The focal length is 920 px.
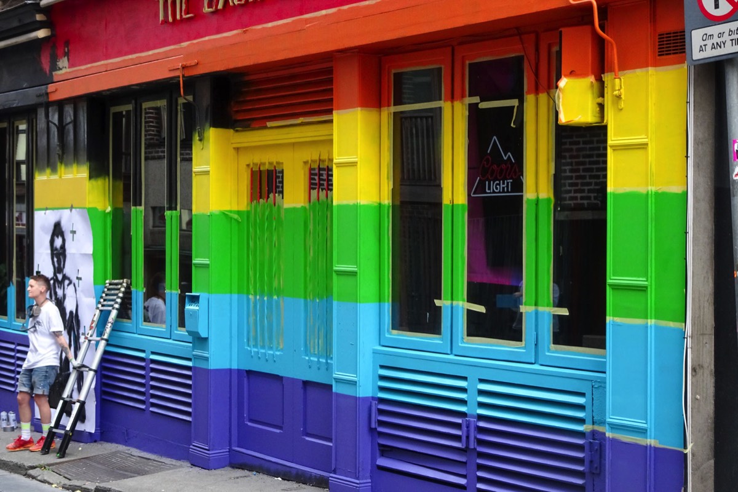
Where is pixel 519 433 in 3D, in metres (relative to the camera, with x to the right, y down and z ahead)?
(1.03, 1.29, 6.29)

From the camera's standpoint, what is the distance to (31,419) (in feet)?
36.4

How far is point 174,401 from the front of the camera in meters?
9.30

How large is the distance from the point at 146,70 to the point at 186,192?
131 centimetres

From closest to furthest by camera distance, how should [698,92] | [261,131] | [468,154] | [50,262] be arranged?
[698,92]
[468,154]
[261,131]
[50,262]

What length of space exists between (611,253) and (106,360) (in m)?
6.58

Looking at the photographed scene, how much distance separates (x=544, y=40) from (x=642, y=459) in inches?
111

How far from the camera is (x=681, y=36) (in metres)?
5.29

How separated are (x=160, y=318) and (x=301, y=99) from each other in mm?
3037

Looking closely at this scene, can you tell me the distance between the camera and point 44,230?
36.0ft

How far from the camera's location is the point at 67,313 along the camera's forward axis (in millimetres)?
10586

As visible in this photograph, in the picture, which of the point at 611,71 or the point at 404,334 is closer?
the point at 611,71

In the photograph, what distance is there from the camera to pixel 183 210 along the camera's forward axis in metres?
9.23

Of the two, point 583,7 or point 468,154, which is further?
point 468,154

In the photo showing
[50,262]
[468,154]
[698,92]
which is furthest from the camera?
[50,262]

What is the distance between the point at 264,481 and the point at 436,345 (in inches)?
90.1

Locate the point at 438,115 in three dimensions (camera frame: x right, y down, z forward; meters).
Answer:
(0.53, -0.99, 6.98)

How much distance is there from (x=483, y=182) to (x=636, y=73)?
1.52 metres

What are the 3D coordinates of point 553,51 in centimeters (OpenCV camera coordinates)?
(125, -131, 622)

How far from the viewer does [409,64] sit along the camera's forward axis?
715 cm

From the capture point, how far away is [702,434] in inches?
205

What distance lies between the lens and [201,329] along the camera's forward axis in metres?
8.65

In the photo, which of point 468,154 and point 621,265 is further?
point 468,154
